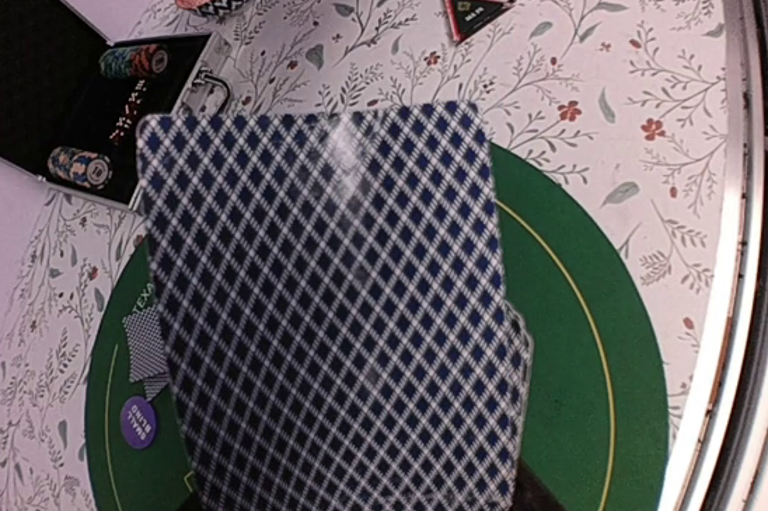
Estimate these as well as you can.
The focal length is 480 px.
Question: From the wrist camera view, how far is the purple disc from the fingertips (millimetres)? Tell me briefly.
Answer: My estimate: 350mm.

